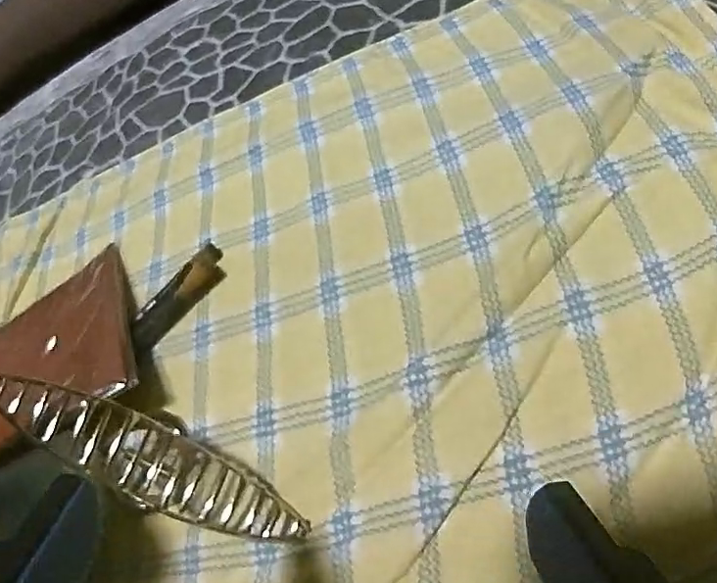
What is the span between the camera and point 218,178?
0.295 m

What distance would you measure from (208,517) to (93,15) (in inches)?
36.30

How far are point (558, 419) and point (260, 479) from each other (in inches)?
3.93

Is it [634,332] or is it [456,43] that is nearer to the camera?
[634,332]

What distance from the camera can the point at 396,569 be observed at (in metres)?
0.164

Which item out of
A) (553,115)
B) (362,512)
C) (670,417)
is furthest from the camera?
(553,115)

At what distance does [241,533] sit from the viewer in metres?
0.185

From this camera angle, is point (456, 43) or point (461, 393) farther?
point (456, 43)

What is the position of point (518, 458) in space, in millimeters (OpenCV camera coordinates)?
(48, 48, 169)

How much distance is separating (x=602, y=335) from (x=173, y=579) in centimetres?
16.6

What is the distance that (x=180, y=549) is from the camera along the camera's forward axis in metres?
0.194

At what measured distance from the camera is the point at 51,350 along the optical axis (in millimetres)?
255

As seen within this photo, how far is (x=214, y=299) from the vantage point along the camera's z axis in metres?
0.253

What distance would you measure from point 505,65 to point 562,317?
5.21 inches

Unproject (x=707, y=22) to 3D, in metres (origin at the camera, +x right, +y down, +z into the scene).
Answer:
(0.161, -0.124, 0.224)

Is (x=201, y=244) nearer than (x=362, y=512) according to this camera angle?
No

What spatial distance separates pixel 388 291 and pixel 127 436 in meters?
0.106

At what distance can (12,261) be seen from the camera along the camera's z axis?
337mm

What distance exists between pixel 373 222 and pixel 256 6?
24.9 cm

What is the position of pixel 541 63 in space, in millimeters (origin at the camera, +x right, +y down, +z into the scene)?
(83, -102, 250)

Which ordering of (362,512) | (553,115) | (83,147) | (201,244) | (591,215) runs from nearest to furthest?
(362,512) → (591,215) → (553,115) → (201,244) → (83,147)

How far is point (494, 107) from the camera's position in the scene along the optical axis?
24.7 centimetres

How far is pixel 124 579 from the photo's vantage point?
195 mm
